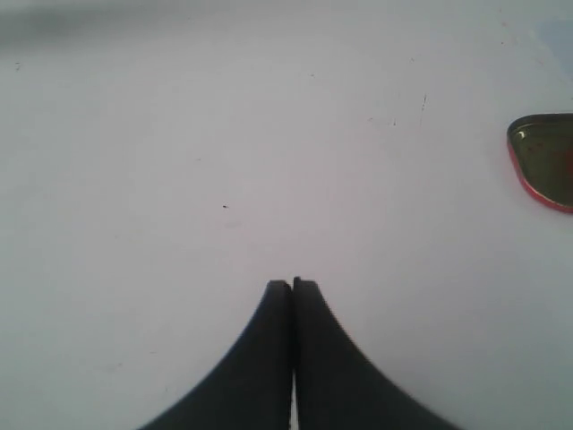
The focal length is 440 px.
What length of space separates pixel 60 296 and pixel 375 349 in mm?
171

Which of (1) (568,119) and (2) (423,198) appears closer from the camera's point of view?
(2) (423,198)

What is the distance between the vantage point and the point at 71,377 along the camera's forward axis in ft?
0.700

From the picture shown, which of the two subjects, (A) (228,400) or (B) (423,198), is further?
(B) (423,198)

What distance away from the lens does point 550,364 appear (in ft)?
0.668

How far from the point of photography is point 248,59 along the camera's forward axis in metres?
0.399

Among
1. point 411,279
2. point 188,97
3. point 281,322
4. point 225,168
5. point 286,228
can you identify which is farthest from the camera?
point 188,97

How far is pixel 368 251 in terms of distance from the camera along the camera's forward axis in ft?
0.823

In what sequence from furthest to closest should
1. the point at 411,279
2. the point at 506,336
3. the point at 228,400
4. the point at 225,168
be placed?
the point at 225,168, the point at 411,279, the point at 506,336, the point at 228,400

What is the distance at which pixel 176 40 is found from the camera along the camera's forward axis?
430 mm

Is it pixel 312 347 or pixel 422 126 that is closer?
pixel 312 347

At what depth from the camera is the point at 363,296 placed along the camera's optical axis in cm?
23.2

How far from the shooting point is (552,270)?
0.774 ft

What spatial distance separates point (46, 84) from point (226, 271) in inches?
10.54

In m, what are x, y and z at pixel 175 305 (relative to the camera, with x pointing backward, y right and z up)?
(-0.236, -0.058, -0.059)

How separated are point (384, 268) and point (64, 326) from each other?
17.2 cm

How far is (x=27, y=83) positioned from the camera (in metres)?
0.394

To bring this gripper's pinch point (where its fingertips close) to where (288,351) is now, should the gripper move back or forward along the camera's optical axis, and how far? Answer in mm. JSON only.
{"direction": "back", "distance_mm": 31}

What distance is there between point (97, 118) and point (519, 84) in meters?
0.332

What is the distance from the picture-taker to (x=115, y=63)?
40.9cm

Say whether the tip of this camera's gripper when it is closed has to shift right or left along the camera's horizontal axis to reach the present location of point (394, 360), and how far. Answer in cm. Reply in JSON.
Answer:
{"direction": "right", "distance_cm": 5.0}

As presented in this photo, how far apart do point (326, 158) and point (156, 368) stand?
0.169 metres

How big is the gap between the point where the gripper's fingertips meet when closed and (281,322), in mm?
29

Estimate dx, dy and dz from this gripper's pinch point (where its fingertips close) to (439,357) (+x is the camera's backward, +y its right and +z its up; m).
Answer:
(-0.089, 0.071, -0.044)

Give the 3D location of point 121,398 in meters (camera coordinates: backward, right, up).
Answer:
(-0.206, -0.076, -0.094)

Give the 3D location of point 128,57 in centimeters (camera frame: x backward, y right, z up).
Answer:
(-41.4, -14.6, 12.8)

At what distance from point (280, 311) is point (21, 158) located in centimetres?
30.2
